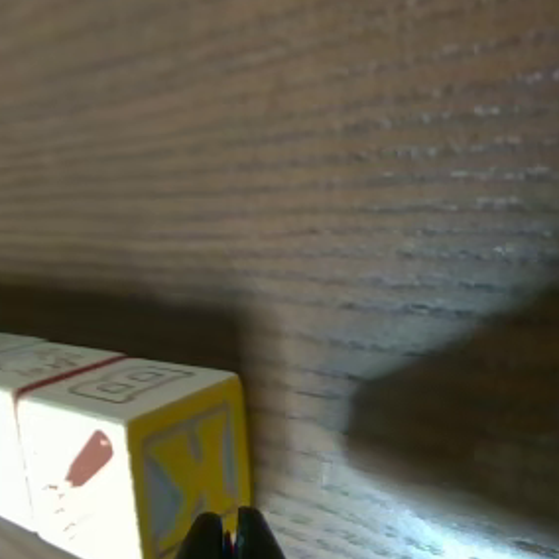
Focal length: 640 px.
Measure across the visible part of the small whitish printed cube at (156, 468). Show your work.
Physical span ~ 4.0 cm
Opposite edges: (31, 488), (247, 455)
Apparent span = sqrt((247 - 31)**2 + (488 - 455)**2) = 219 px
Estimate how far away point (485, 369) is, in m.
0.088
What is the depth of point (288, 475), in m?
0.116
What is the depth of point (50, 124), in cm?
14.0
